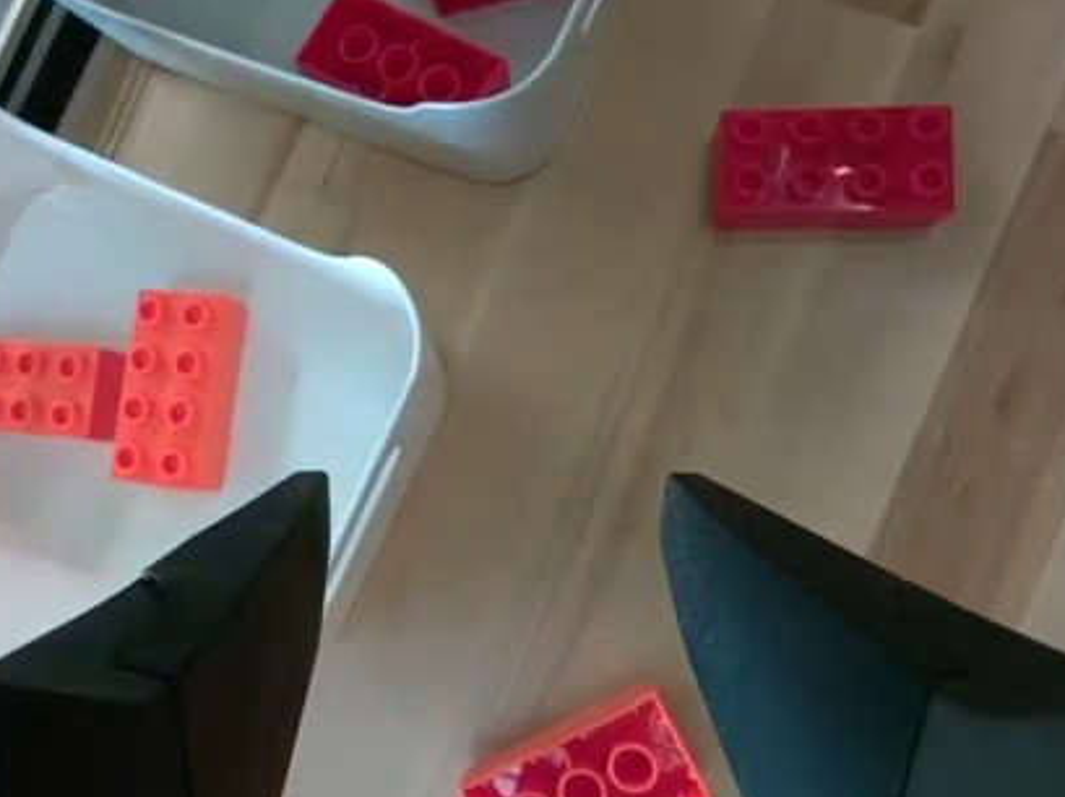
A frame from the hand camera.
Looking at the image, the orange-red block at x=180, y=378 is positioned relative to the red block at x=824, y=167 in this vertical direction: down.
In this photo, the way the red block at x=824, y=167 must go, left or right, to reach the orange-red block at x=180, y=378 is left.
